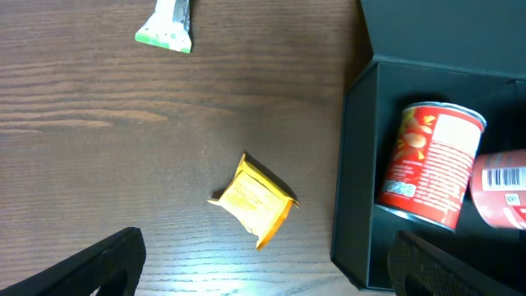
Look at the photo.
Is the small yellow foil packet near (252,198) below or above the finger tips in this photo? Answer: In the photo, the small yellow foil packet near (252,198) is above the finger tips.
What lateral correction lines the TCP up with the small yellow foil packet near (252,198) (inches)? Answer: Roughly 0.4in left for the small yellow foil packet near (252,198).
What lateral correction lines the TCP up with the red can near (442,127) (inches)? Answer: Roughly 6.0in right for the red can near (442,127).
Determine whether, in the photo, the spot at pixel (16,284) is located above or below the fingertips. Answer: The spot at pixel (16,284) appears below the fingertips in the photo.
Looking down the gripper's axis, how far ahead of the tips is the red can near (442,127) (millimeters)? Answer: 141mm along the approach axis.
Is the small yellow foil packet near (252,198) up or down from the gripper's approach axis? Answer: To aim directly at the small yellow foil packet near (252,198), the end effector must shift, in its own frame, down.
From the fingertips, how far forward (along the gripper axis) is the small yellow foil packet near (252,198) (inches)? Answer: 5.4in along the approach axis.
